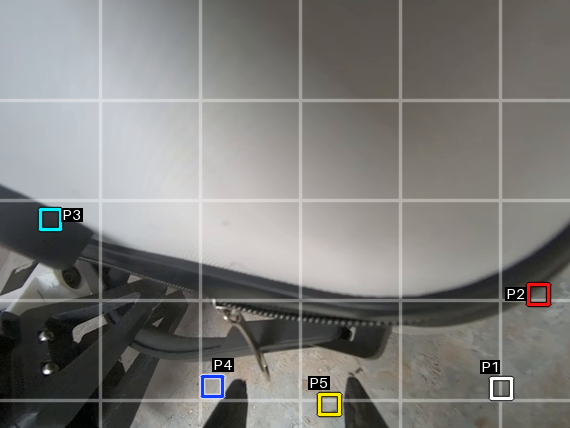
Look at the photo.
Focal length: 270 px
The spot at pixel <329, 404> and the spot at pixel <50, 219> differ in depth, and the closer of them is the spot at pixel <50, 219>.
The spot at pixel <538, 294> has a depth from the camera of 5.4 inches.
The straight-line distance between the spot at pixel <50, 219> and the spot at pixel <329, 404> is 6.4 inches.
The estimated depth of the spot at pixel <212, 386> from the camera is 7.7 inches.
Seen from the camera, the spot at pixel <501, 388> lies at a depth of 5.0 inches.
